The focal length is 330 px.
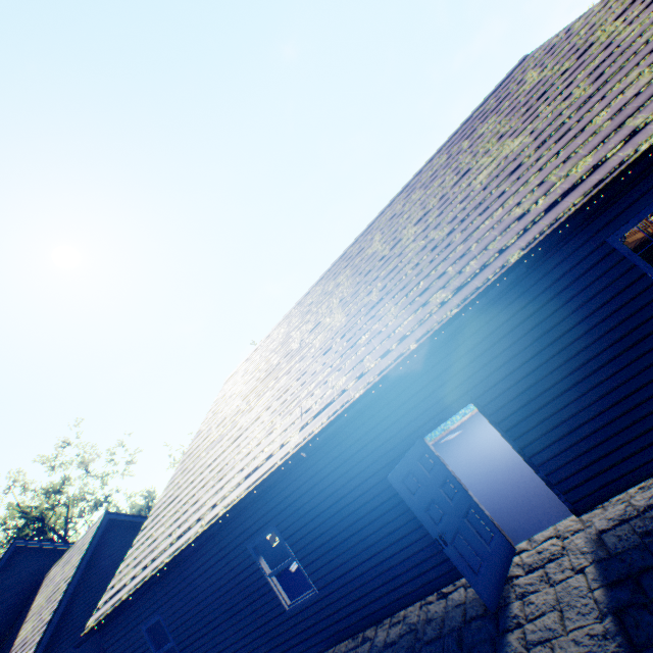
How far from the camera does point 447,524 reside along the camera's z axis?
5031mm

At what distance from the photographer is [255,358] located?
41.4ft

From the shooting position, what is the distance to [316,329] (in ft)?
31.4

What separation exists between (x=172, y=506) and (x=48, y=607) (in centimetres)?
1205

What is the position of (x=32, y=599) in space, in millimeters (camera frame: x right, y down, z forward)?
(-17595, 16314, 19516)

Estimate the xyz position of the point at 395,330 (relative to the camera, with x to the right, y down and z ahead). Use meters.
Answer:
(1.35, 0.07, 6.39)

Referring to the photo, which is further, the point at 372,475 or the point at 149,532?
the point at 149,532

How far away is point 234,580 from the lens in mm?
7742

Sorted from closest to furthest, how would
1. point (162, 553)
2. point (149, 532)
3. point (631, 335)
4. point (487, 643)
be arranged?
point (487, 643), point (631, 335), point (162, 553), point (149, 532)

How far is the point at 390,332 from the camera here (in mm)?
6492

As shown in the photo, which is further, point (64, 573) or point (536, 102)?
point (64, 573)

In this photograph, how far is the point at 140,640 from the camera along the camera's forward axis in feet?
30.1

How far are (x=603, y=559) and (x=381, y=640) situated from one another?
404 cm

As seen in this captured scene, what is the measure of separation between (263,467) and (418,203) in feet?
25.9

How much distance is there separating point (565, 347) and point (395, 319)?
9.24ft

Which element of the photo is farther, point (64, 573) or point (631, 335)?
point (64, 573)

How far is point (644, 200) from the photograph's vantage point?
4551mm

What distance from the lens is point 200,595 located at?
8195 mm

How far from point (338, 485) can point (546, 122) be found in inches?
329

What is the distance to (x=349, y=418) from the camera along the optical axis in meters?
6.01

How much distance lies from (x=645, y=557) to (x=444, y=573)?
3125 millimetres

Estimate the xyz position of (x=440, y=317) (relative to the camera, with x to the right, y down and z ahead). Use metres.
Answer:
(1.94, -0.15, 5.56)

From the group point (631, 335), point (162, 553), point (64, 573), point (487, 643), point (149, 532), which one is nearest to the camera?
point (487, 643)
